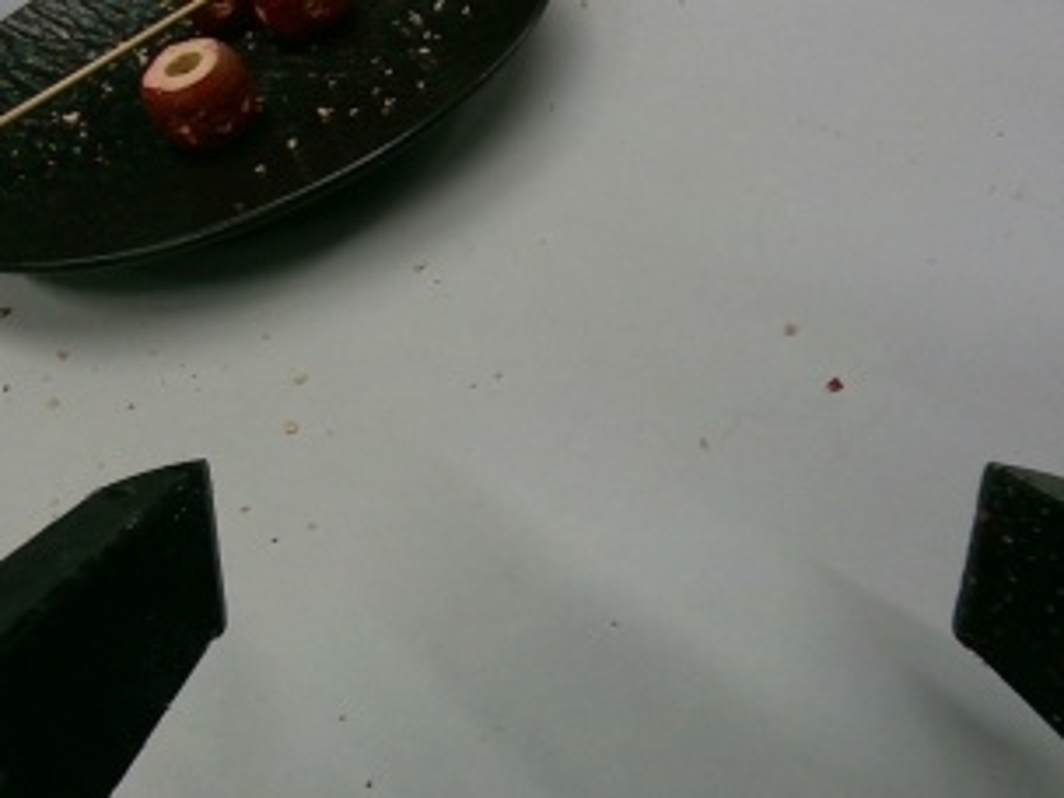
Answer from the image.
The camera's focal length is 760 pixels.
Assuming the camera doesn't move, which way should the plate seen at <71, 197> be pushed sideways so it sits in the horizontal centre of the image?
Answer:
right
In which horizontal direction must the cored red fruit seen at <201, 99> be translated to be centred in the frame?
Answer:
right
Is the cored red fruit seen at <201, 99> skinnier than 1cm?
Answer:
nope
